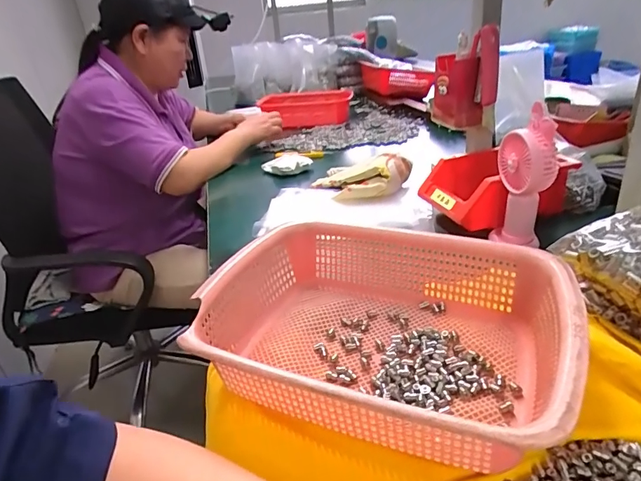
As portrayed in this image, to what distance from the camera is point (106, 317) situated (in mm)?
1081

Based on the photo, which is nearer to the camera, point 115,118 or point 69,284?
point 115,118

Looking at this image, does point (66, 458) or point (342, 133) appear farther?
point (342, 133)

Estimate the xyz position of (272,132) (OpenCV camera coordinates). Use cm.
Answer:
(-11.9, -26.9, 110.5)

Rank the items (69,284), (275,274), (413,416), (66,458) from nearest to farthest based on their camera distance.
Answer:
(66,458) → (413,416) → (275,274) → (69,284)

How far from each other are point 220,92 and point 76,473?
7.080ft

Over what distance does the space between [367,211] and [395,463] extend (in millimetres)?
489

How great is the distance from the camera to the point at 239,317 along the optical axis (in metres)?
0.421

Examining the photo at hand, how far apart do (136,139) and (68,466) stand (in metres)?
0.755

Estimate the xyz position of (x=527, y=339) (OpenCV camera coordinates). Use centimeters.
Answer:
(18.3, 8.7, 39.2)

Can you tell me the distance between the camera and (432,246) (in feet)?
1.456

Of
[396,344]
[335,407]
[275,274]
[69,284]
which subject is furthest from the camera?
[69,284]

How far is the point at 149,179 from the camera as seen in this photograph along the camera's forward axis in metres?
0.955

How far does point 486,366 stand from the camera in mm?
374

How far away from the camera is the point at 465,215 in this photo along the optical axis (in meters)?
0.582

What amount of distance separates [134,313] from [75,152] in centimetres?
39.1

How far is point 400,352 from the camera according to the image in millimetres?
401

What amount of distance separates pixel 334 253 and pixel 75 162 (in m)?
0.758

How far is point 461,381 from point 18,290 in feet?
3.406

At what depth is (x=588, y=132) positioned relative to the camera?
799mm

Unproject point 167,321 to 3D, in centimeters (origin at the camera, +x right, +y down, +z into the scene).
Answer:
(-37.3, 19.7, 108.4)

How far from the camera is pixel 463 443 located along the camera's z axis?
10.81 inches
